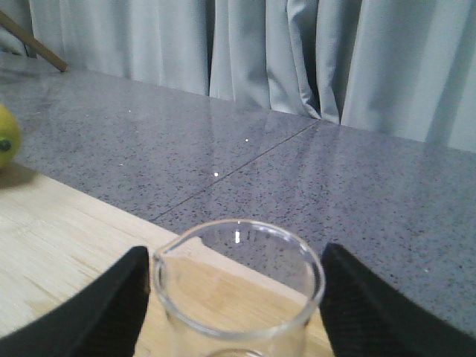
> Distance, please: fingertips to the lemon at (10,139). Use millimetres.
226 mm
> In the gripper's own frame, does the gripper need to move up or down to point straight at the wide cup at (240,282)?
down
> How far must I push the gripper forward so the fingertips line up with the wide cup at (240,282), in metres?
0.049 m
